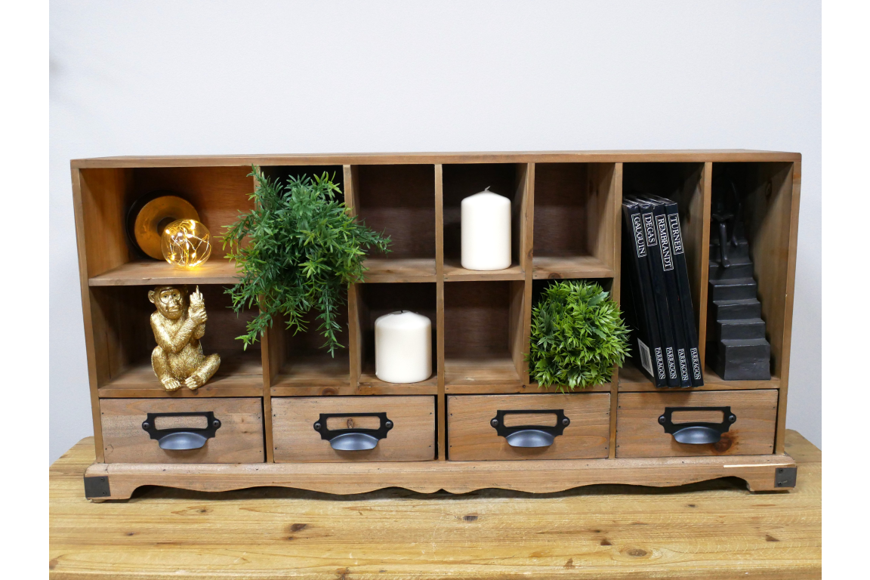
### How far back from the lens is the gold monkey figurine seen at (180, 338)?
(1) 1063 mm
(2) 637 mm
(1) 1063 mm

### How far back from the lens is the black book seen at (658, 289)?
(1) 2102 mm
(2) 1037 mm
(2) 1037 mm

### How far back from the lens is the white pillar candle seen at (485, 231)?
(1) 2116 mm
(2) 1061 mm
(2) 1061 mm

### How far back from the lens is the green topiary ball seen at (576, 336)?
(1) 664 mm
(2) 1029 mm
(2) 1029 mm

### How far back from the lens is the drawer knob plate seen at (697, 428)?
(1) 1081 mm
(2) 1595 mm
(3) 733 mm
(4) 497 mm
(1) 1081 mm

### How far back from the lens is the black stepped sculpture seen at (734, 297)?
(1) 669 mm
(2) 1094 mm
(2) 1094 mm

